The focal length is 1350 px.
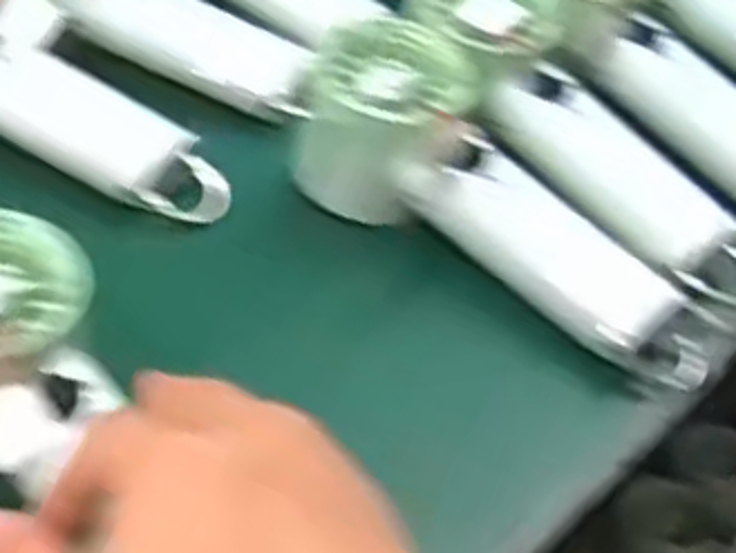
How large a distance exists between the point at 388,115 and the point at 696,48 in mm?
176

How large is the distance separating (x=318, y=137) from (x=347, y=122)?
0.77 inches

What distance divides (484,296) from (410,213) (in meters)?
0.050

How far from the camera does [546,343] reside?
0.519 m

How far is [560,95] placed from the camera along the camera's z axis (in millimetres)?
581

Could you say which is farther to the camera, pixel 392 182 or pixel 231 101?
pixel 231 101

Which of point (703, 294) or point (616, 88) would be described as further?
point (616, 88)

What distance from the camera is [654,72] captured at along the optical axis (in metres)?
0.612

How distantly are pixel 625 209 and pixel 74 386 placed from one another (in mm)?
240

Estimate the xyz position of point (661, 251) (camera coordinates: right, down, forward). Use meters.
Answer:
(0.120, -0.010, 0.547)

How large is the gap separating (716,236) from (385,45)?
0.159m

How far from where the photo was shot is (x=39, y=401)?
1.394 ft

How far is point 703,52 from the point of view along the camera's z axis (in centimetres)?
63.0

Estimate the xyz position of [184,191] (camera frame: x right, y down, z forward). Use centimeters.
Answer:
(-7.6, -3.5, 56.8)

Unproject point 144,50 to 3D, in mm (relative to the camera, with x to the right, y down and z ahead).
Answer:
(-99, -100, 608)

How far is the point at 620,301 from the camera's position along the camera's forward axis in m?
0.525

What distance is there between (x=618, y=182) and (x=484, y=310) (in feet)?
0.272

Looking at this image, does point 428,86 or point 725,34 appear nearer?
point 428,86

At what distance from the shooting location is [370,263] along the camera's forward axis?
0.546 m

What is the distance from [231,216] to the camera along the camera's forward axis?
56.6cm

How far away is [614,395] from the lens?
50.6 centimetres
